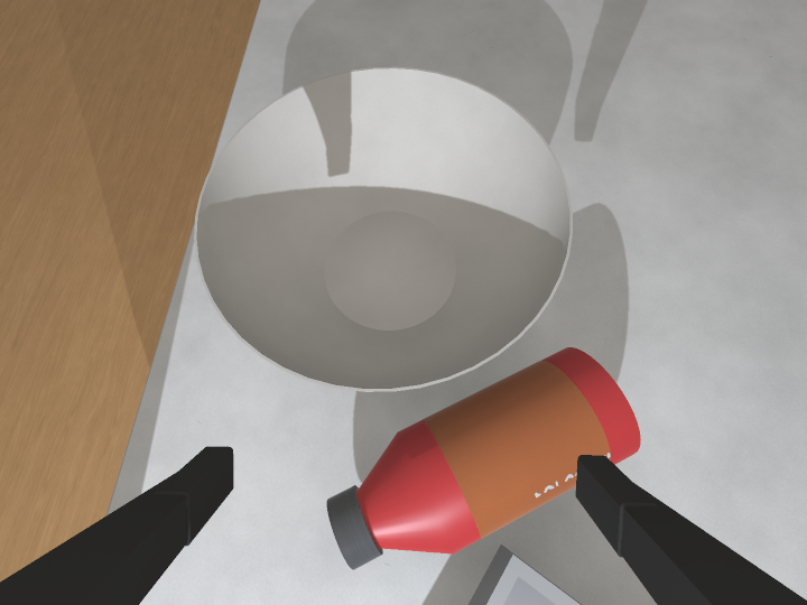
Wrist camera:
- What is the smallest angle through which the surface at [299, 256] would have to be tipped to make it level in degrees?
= 45
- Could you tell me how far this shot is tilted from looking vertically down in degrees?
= 22
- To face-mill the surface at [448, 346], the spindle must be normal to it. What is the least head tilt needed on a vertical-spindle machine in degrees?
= 50
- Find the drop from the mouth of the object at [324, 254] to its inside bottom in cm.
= 6.7
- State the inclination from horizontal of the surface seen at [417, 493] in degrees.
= 28
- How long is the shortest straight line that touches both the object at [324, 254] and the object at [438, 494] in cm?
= 1.6
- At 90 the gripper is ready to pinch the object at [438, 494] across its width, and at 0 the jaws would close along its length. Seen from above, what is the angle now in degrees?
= 27
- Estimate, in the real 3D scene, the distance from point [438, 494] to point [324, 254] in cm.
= 15.5
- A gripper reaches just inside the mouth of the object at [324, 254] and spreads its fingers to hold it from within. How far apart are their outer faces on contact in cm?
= 17.0
